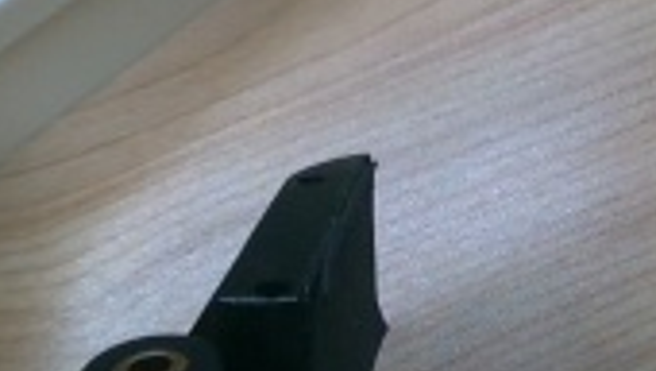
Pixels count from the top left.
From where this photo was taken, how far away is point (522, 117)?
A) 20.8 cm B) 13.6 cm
B) 13.6 cm
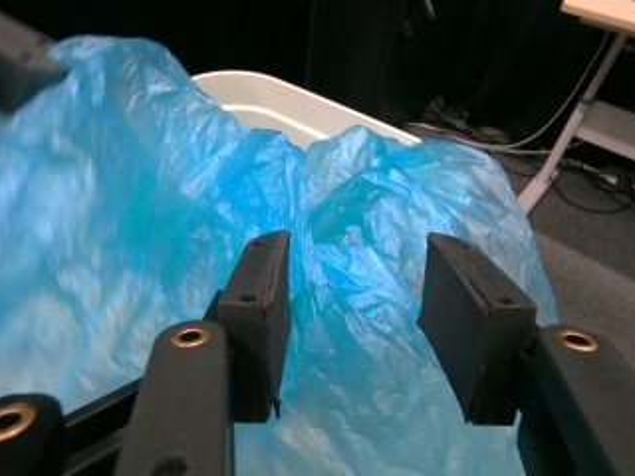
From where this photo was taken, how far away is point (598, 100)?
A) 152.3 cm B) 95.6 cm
A) 152.3 cm
